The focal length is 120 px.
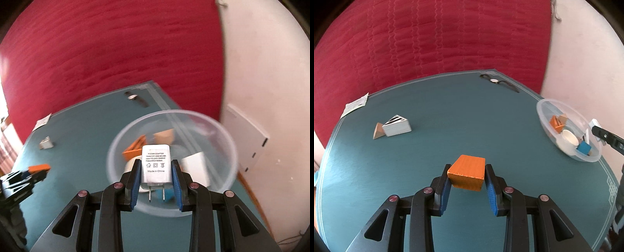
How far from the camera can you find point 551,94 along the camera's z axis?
747 mm

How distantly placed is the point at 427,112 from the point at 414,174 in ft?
0.519

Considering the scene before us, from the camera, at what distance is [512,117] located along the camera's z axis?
0.265m

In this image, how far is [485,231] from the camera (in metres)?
0.110

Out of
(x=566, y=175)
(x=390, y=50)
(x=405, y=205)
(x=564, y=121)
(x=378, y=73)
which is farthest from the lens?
(x=378, y=73)

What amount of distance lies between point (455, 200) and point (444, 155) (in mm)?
75

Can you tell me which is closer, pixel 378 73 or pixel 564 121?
pixel 564 121

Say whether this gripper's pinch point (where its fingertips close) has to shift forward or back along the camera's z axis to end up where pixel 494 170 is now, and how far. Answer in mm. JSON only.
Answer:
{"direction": "forward", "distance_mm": 41}

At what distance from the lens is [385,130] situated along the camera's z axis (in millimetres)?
197

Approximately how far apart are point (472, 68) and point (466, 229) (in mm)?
604

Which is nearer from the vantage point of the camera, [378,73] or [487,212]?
[487,212]

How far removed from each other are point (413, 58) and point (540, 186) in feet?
1.922

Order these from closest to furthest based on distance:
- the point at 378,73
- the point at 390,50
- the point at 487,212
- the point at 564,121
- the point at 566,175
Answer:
the point at 487,212 < the point at 566,175 < the point at 564,121 < the point at 390,50 < the point at 378,73

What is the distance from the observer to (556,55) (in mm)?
551

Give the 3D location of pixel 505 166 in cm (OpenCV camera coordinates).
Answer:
(5.4, 4.7, 17.6)

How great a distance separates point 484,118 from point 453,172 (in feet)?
0.610

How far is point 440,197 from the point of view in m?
0.072

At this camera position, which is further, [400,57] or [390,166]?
[400,57]

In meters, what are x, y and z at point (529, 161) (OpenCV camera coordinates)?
(0.101, 0.043, 0.182)

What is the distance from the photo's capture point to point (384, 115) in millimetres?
264

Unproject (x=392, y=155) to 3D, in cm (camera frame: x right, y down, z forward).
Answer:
(-13.9, 3.5, 18.1)

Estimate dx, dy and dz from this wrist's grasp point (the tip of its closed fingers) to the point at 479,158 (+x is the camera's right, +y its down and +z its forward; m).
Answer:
(0.010, -0.010, -0.002)

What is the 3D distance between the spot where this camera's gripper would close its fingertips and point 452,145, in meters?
0.080

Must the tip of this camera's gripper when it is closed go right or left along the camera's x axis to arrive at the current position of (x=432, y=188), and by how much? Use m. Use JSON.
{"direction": "left", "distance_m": 0.027}

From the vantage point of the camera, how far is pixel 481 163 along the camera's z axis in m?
0.117

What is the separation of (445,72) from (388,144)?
42.8 cm

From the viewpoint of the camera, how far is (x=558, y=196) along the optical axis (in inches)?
5.23
